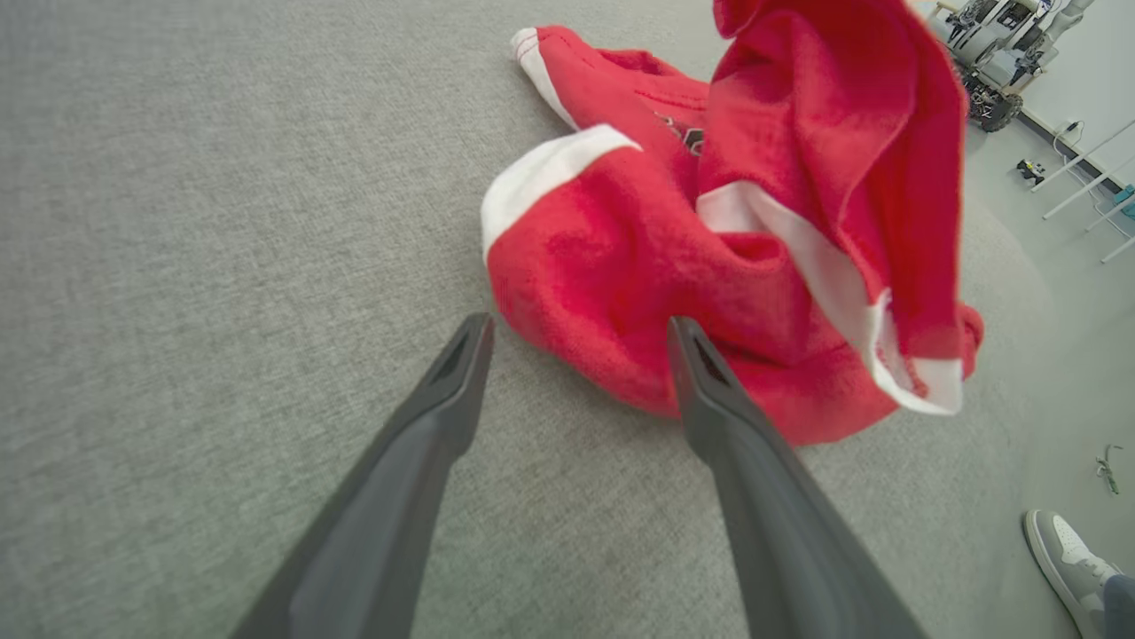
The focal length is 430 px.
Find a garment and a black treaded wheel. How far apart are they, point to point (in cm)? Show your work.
Garment: pixel (739, 205), depth ~ 10.9 cm
Black treaded wheel: pixel (1006, 109), depth ~ 199.4 cm
Gap in the image plane ~ 230.3 cm
Depth gap = 199.4 - 10.9 = 188.5 cm
Distance = sqrt(gap in the image plane**2 + depth gap**2) = sqrt(230.3**2 + 188.5**2) = 297.6 cm
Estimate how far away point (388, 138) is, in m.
0.153
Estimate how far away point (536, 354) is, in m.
0.123
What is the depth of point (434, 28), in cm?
21.3
